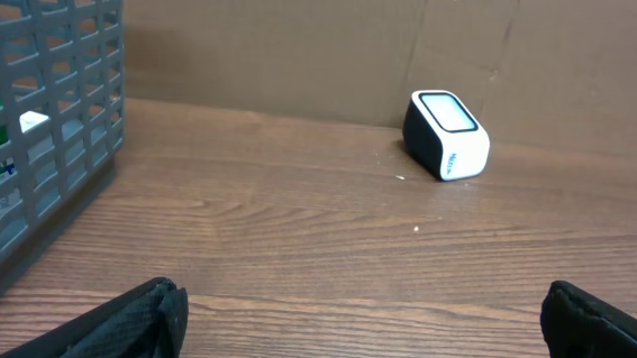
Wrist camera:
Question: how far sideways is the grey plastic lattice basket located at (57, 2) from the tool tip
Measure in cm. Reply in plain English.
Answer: About 19.6 cm left, I think.

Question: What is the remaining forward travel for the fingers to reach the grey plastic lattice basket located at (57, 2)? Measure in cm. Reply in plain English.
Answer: Something like 19.3 cm.

